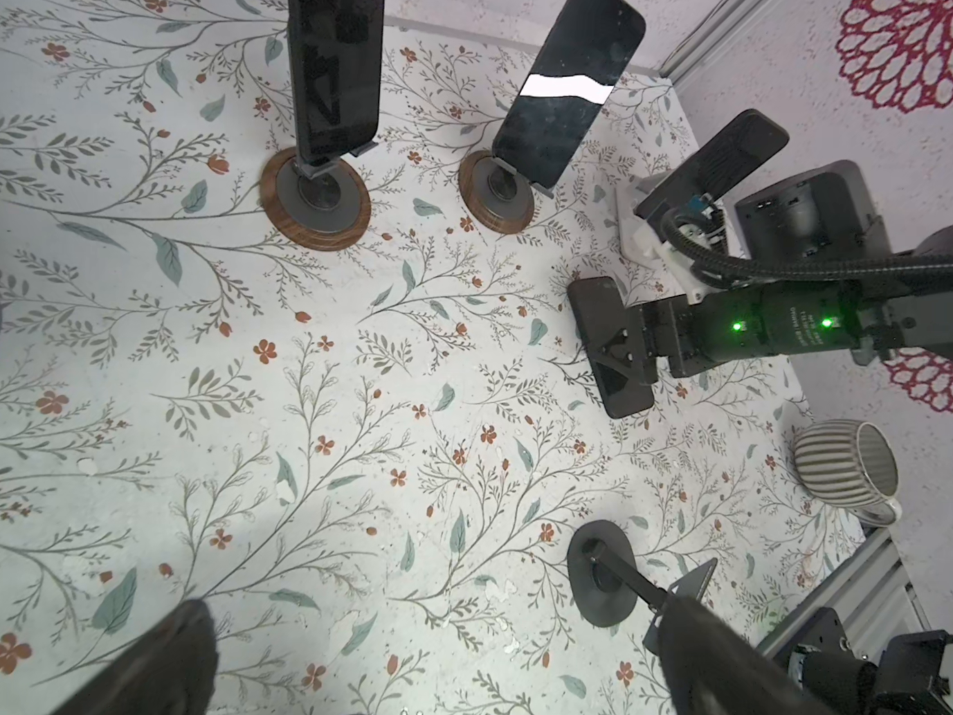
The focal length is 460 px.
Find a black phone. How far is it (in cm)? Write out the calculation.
Position in the image: (597, 32)
Edge pixels: (533, 64), (604, 102)
Apparent size = √((604 - 533)² + (102 - 64)²) = 81 px
Physical size ≈ 7.1 cm
Depth = focal length · physical size / apparent size = 460 · 7.1 / 81 = 40.3 cm
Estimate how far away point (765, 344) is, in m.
0.359
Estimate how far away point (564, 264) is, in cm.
52.3
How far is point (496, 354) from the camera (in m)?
0.443
